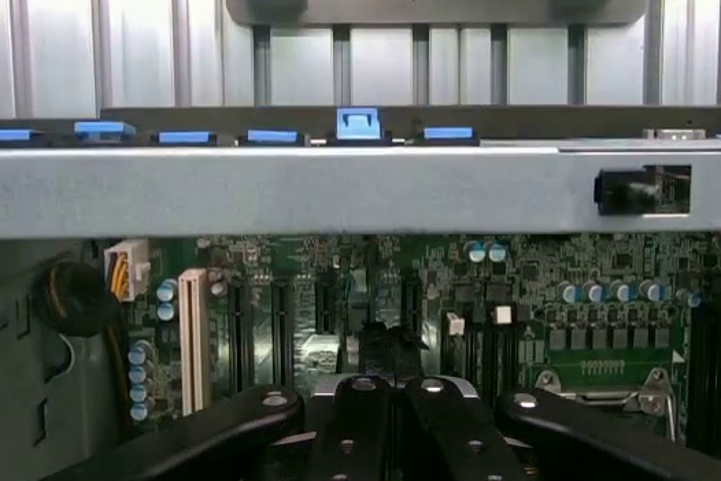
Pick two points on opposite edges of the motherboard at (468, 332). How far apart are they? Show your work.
Actual size ~ 27.5 cm
Edge pixels: (126, 325), (689, 337)
Apparent size = sqrt((689 - 126)**2 + (337 - 325)**2) = 563 px
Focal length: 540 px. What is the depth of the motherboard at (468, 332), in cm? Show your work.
Depth = focal length * actual size / apparent size = 540 * 27.5 / 563 = 26.4 cm
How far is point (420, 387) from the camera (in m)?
0.11
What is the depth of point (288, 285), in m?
0.26
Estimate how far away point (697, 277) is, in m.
0.26
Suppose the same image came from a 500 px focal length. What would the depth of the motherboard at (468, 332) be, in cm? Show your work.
Depth = focal length * actual size / apparent size = 500 * 27.5 / 563 = 24.4 cm
